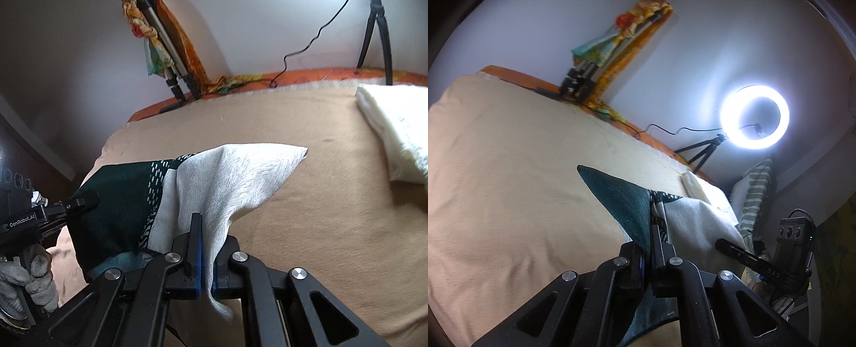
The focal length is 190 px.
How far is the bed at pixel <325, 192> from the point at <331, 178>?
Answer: 1.9 centimetres
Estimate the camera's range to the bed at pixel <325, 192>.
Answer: 16.5 centimetres
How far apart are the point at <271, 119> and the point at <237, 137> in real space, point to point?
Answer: 6.8 centimetres
